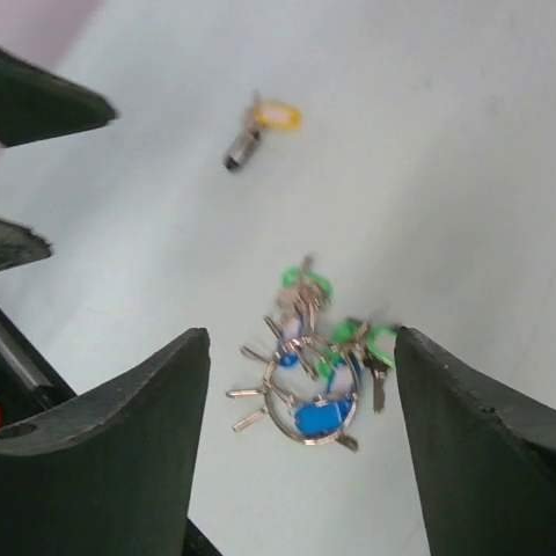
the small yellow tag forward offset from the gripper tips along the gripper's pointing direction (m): 0.35
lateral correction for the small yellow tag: left
